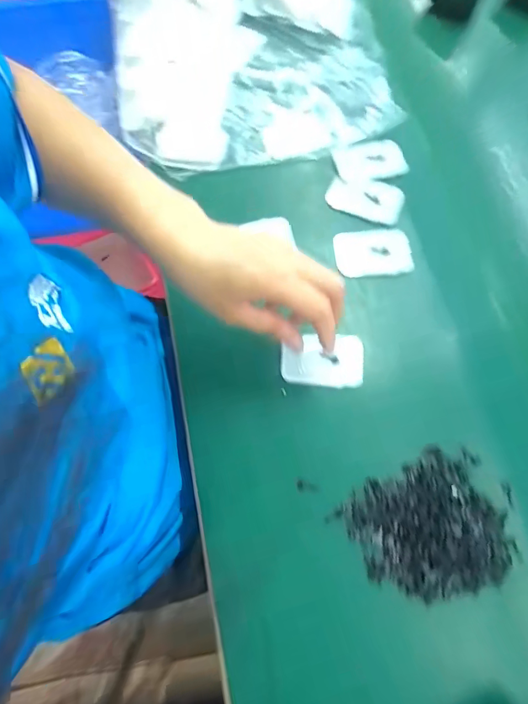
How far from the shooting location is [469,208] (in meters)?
0.39

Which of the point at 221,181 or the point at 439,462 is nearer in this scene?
the point at 439,462

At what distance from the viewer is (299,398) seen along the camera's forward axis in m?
0.34

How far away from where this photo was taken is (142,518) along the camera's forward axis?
309 millimetres

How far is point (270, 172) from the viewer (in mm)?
399

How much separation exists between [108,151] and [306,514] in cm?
36.1

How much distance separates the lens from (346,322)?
34.5 centimetres

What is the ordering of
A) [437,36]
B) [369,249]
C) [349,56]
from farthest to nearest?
[437,36]
[349,56]
[369,249]

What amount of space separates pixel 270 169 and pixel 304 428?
0.877ft

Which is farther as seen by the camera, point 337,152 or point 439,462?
point 337,152

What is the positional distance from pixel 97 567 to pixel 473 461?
307mm

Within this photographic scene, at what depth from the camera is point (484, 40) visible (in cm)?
51.8

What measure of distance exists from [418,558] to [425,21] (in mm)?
640

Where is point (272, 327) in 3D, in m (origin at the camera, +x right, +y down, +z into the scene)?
(0.006, -0.017, 0.269)

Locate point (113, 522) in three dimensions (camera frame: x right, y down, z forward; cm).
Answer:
(-11.4, 12.9, 28.9)

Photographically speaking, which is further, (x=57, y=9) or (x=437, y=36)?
(x=57, y=9)

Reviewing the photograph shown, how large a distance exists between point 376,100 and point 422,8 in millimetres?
223

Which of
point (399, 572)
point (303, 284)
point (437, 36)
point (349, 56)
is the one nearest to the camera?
point (303, 284)

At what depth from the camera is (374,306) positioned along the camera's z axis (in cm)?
35.4

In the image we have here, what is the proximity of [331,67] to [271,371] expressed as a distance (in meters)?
0.36

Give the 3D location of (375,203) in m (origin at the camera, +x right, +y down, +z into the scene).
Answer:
(0.111, -0.148, 0.381)

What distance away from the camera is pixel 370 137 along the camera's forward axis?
15.80 inches

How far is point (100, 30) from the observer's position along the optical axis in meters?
0.65
